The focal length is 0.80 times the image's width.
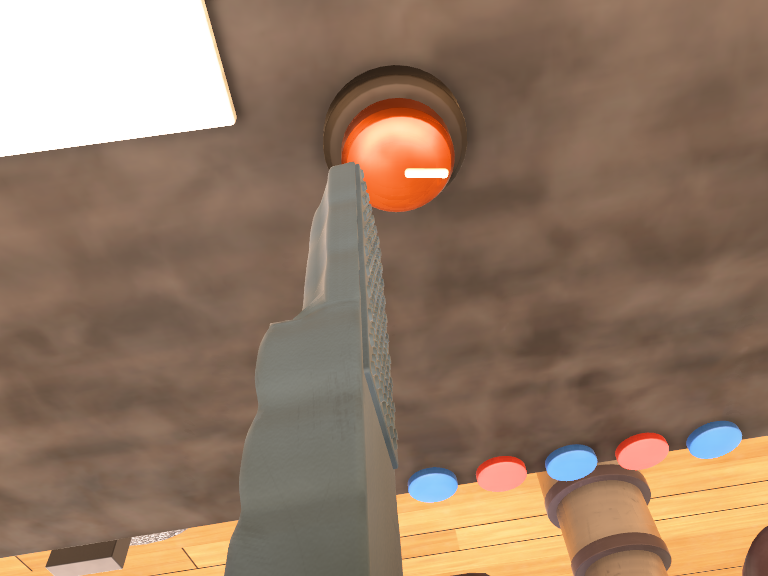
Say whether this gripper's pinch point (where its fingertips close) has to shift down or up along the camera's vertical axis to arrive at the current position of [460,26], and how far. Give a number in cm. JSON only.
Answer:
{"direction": "up", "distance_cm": 8.1}

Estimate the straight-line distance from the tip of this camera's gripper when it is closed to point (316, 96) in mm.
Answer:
90

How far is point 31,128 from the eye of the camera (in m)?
0.261

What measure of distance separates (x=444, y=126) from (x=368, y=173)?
0.120 feet

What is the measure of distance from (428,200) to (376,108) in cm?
4.5

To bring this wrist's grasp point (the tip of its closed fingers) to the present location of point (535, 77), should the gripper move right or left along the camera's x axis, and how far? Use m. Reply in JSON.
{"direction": "right", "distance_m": 0.070}

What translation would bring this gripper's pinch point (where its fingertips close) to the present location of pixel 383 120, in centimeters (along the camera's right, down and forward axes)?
(0.4, -4.0, 4.1)

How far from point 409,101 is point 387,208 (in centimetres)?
4.5

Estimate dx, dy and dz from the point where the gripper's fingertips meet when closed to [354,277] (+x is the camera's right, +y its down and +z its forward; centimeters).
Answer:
(-0.3, 2.4, -5.8)

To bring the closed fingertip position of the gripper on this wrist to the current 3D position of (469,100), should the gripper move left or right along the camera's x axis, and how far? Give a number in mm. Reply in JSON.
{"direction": "right", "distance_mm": 42}

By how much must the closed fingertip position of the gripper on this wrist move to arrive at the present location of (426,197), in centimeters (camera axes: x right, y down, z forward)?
(2.2, -1.2, 6.1)

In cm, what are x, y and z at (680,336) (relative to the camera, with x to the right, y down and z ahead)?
(17.8, 2.9, 37.0)

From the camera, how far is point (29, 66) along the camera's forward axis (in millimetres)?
245

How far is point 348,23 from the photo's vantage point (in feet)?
0.819

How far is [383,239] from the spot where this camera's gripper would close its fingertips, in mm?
113

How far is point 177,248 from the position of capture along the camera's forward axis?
31.1 centimetres

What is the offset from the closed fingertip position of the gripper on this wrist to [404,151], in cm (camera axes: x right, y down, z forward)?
(1.2, -2.9, 4.6)

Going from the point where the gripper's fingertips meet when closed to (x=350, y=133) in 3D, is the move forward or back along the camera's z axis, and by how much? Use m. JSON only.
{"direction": "forward", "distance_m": 0.049}

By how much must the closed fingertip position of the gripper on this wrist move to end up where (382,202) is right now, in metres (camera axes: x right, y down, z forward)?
(0.003, -0.010, 0.060)

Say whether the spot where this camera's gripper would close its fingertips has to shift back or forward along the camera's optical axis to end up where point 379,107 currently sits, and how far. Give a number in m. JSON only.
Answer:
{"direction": "forward", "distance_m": 0.046}
